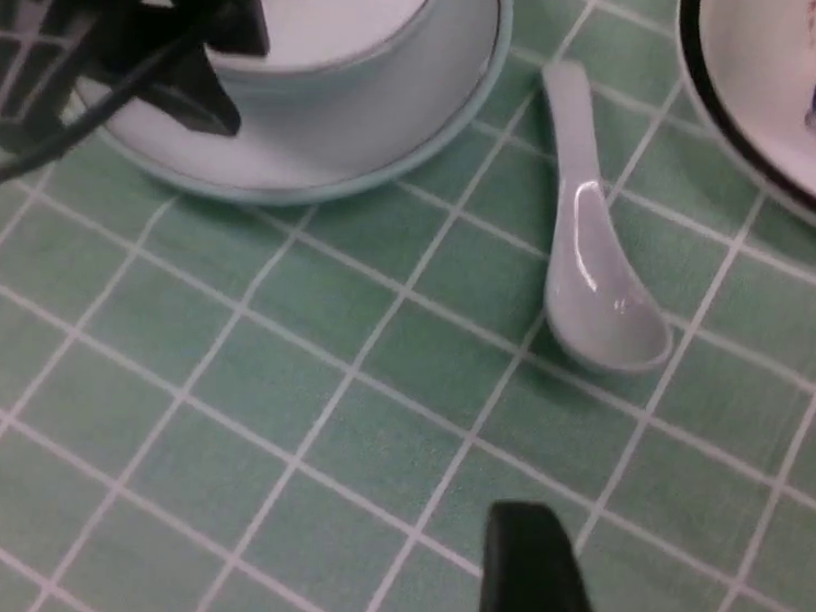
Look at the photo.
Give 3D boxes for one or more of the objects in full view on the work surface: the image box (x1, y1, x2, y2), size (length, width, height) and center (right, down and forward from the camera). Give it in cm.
white spoon: [542, 61, 672, 373], [12.9, 3.7, 1.7], [6.1, -3.3, 37.5] cm

